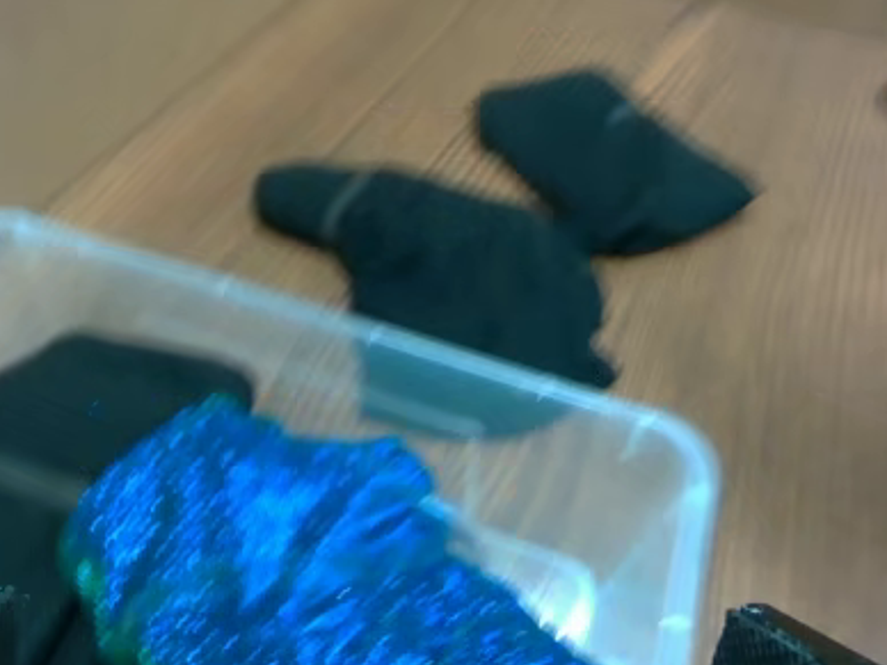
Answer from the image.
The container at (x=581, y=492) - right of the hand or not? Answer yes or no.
yes
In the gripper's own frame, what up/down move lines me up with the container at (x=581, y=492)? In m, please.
down 0.138m
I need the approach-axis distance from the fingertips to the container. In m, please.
0.222m
